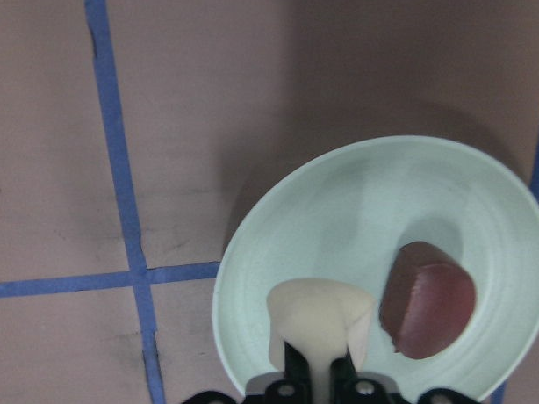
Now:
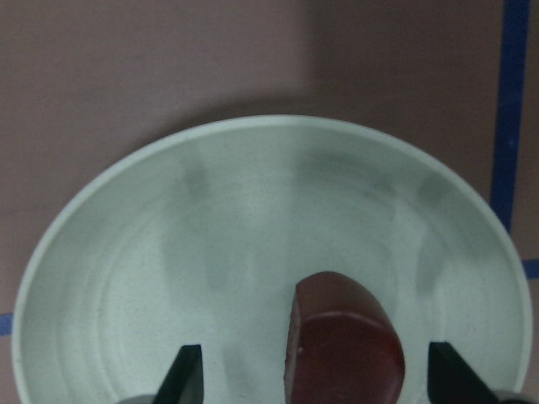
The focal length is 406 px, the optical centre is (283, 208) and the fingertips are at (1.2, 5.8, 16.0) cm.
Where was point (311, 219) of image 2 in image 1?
[410, 204]
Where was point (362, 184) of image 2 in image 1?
[448, 182]
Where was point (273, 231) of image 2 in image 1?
[384, 212]
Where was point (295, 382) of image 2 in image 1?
[406, 311]
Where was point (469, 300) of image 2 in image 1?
[509, 265]
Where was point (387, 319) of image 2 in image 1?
[464, 271]
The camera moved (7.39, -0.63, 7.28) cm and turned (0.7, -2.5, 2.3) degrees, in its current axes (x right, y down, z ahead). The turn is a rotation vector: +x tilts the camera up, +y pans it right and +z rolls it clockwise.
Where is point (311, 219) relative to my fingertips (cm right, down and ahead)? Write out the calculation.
Match in image 1: (410, 204)
Lens distortion: small
With the camera's turn undone = (410, 204) rotated by (-0.7, 2.5, -2.3) degrees = (430, 203)
Parallax in x = 430 - 311 = 119 px
Pixels from centre = 430 - 283 = 147 px
Depth = (focal length * move right - pixels from centre * move ahead) / parallax = (406 * 7.39 - 147 * 7.28) / 119 = (3000.34 - 1070.16) / 119 = 1930.18 / 119 = 16.2 cm
Right of the camera = (x - centre x) * depth / focal length = (311 - 283) * 16.2 / 406 = 1.1 cm
Down from the camera = (y - centre y) * depth / focal length = (219 - 208) * 16.2 / 406 = 0.4 cm
Offset = (right, down, depth) - fingertips = (1.1, 0.4, 16.2) - (1.2, 5.8, 16.0) = (-0.1, -5.4, 0.2) cm
Between the fingers? no
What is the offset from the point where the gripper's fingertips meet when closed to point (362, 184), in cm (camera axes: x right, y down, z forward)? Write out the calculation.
Match in image 1: (448, 182)
Lens distortion: small
With the camera's turn undone = (448, 182) rotated by (-0.7, 2.5, -2.3) degrees = (468, 179)
Parallax in x = 468 - 362 = 106 px
Pixels from centre = 468 - 283 = 185 px
Depth = (focal length * move right - pixels from centre * move ahead) / parallax = (406 * 7.39 - 185 * 7.28) / 106 = (3000.34 - 1346.8) / 106 = 1653.54 / 106 = 15.6 cm
Right of the camera = (x - centre x) * depth / focal length = (362 - 283) * 15.6 / 406 = 3.0 cm
Down from the camera = (y - centre y) * depth / focal length = (184 - 208) * 15.6 / 406 = -0.9 cm
Offset = (right, down, depth) - fingertips = (3.0, -0.9, 15.6) - (1.2, 5.8, 16.0) = (1.8, -6.7, -0.4) cm
Between the fingers? no
